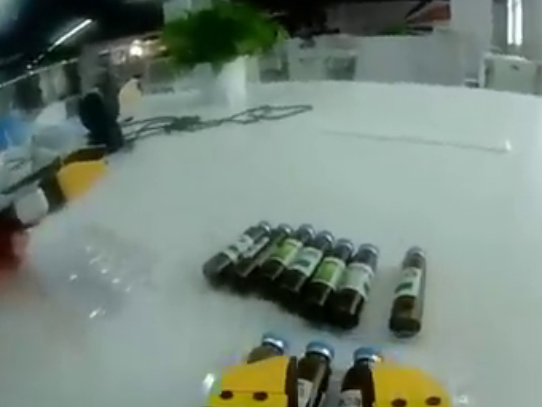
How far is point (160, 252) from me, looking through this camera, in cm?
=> 29.3 centimeters
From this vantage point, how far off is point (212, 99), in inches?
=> 39.0 inches
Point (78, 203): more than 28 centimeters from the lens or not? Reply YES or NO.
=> YES
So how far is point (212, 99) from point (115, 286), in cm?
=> 82.9 centimeters
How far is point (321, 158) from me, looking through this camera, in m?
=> 0.445 meters
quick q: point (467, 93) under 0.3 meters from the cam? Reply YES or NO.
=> NO
